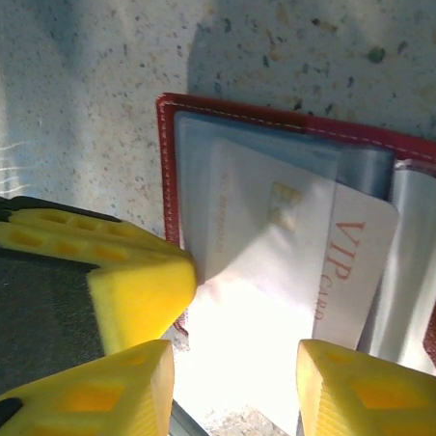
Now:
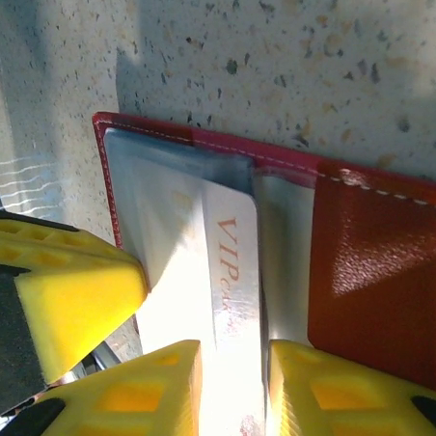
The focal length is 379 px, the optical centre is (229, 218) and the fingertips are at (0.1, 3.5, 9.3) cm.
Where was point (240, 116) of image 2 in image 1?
[378, 107]
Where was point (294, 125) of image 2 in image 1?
out of view
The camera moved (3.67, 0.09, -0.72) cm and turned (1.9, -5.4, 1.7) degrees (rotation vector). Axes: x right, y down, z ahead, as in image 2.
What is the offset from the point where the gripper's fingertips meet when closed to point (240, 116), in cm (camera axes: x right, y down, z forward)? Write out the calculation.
Match in image 1: (378, 107)
Lens distortion: small
Without the rotation = (378, 107) rotated by (-1.9, 5.4, -1.7) degrees = (416, 111)
Shift in x = 416 - 240 = 176 px
Pixels from centre = 416 - 229 = 187 px
Depth = (focal length × move right - pixels from centre × move ahead) / shift = (379 × 3.67 - 187 × (-0.72)) / 176 = (1390.93 - (-134.64)) / 176 = 1525.57 / 176 = 8.7 cm
Right of the camera = (x - centre x) × depth / focal length = (240 - 229) × 8.7 / 379 = 0.3 cm
Down from the camera = (y - centre y) × depth / focal length = (116 - 218) × 8.7 / 379 = -2.3 cm
Offset = (right, down, depth) - fingertips = (0.3, -2.3, 8.7) - (0.1, 3.5, 9.3) = (0.2, -5.8, -0.6) cm
If I closed now, would that point be between the fingertips? no
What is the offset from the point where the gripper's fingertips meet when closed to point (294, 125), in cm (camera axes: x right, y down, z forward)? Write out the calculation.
Match in image 1: out of view, so can't triangulate
Depth ≈ 7.5 cm
Right of the camera = (x - centre x) × depth / focal length = (294 - 229) × 7.5 / 379 = 1.3 cm
Down from the camera = (y - centre y) × depth / focal length = (125 - 218) × 7.5 / 379 = -1.8 cm
Offset = (right, down, depth) - fingertips = (1.3, -1.8, 7.5) - (0.1, 3.5, 9.3) = (1.2, -5.3, -1.8) cm
If I closed now, would that point be between the fingertips? no
